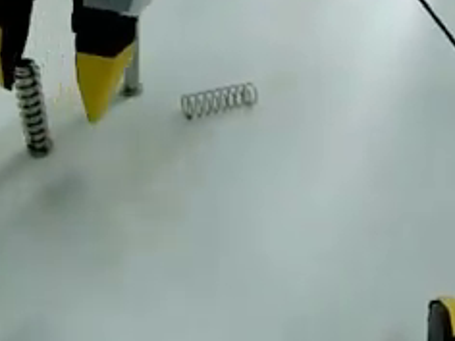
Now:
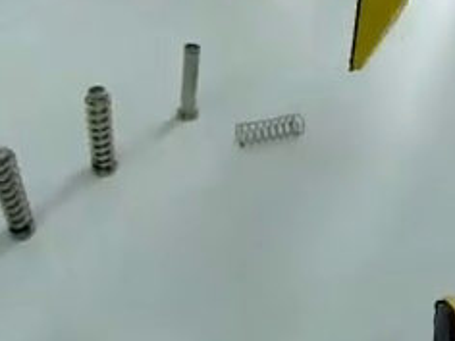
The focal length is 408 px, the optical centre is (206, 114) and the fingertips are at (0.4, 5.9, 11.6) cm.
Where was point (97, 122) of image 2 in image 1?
[27, 97]
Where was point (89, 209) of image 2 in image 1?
[27, 192]
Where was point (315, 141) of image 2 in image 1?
[271, 111]
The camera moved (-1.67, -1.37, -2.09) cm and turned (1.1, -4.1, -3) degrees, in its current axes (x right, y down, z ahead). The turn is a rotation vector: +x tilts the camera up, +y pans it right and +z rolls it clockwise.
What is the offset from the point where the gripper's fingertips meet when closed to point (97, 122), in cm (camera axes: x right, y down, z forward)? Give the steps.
Match in image 1: (27, 97)
Lens distortion: too large to triangulate
Depth by eye ~ 23.1 cm
Right of the camera ~ -6.4 cm
Down from the camera ~ 0.4 cm
From the fingertips = (right, down, depth) - fingertips = (-6.4, 0.4, 23.1) - (0.4, 5.9, 11.6) = (-6.8, -5.5, 11.5) cm
Between the fingers? no
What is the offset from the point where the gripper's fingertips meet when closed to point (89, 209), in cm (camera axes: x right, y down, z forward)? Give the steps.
Match in image 1: (27, 192)
Lens distortion: too large to triangulate
Depth by eye ~ 22.8 cm
Right of the camera ~ -6.9 cm
Down from the camera ~ 5.5 cm
From the fingertips = (right, down, depth) - fingertips = (-6.9, 5.5, 22.8) - (0.4, 5.9, 11.6) = (-7.3, -0.4, 11.2) cm
Between the fingers? no
